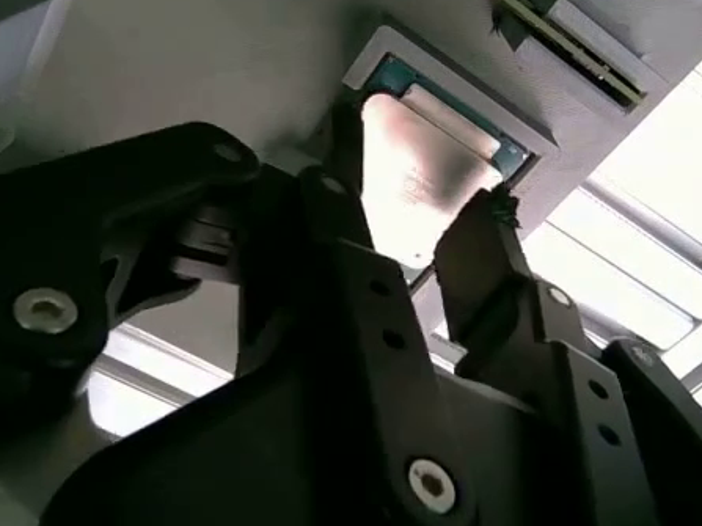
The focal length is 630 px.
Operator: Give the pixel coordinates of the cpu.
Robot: [415, 171]
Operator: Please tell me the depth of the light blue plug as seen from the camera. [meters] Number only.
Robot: Can't see any light blue plug
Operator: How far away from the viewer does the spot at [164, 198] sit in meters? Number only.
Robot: 0.096
